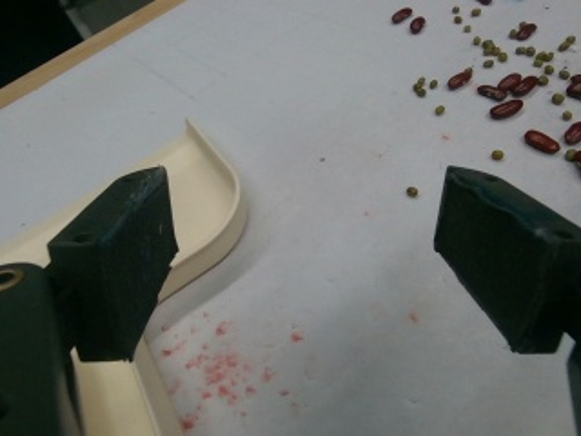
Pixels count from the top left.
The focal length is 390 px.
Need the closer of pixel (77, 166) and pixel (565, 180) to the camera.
Pixel (565, 180).

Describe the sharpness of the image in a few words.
Slightly soft and grainy

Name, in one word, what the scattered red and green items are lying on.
Table

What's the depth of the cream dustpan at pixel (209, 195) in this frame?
21.0 cm.

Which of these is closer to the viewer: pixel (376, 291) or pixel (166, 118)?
Pixel (376, 291).

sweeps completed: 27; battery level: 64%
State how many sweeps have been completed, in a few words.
27 sweeps

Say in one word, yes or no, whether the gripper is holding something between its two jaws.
No

